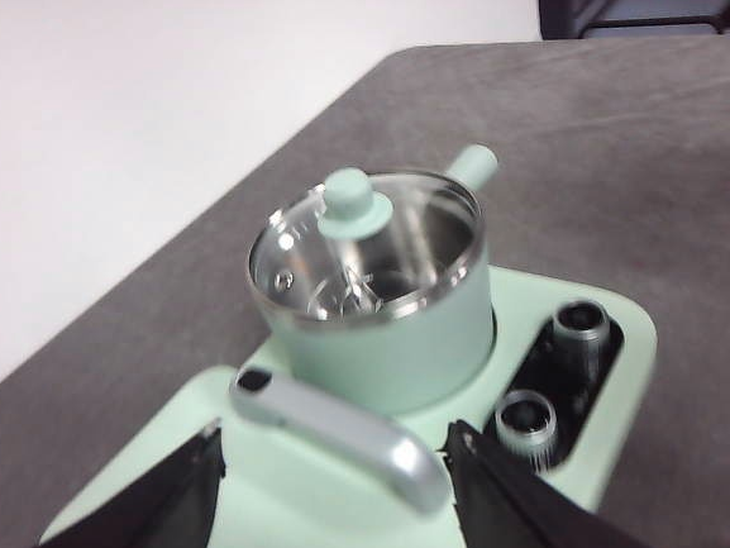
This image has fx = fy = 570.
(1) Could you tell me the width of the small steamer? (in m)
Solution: Roughly 0.143 m.
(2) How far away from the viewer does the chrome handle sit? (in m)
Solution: Roughly 0.292 m.
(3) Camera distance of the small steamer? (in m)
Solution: Roughly 0.328 m.
